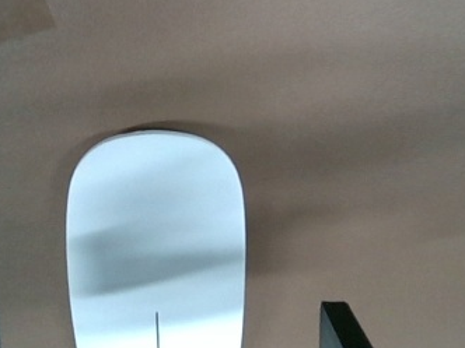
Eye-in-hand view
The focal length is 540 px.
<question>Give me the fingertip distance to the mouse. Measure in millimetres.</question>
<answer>23mm</answer>
